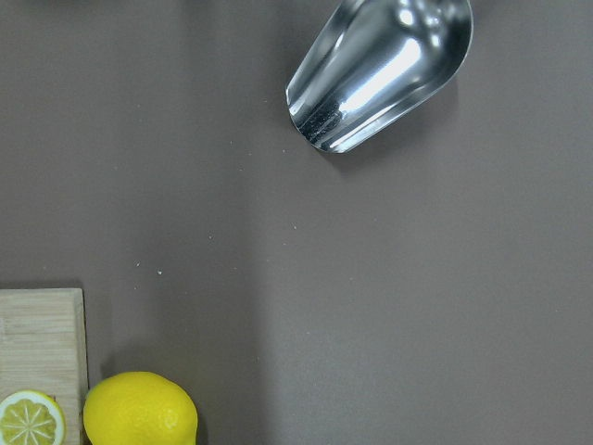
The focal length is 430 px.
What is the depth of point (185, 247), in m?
0.36
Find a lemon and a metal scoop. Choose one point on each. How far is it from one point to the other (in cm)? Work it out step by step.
Lemon: pixel (134, 408), depth ≈ 30.4 cm
Metal scoop: pixel (382, 55), depth ≈ 31.9 cm
Difference in the image plane ≈ 31.3 cm
Depth difference = 31.9 - 30.4 = 1.5 cm
Distance = √(difference in the image plane² + depth difference²) = √(31.3² + 1.5²) = 31.3 cm
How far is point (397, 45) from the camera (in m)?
0.32
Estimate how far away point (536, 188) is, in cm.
34.0
